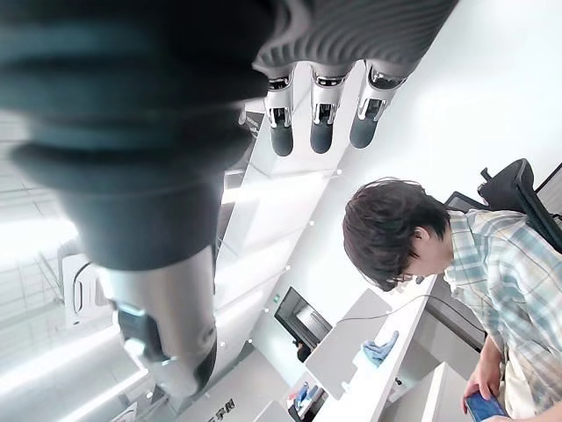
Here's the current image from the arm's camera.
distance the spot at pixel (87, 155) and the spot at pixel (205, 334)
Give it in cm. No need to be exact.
6 centimeters.

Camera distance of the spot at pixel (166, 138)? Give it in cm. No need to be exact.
5 centimeters.

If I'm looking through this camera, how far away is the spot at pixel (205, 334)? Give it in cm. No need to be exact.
8 centimeters.

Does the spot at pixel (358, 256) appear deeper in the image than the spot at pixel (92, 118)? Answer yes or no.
Yes.

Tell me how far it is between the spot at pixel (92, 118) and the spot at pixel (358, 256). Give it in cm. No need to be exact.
59 centimeters.

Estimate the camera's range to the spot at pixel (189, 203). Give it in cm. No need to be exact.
6 centimeters.

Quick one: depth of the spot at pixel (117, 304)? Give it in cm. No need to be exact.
7 centimeters.

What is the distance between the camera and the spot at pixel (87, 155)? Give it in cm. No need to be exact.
5 centimeters.

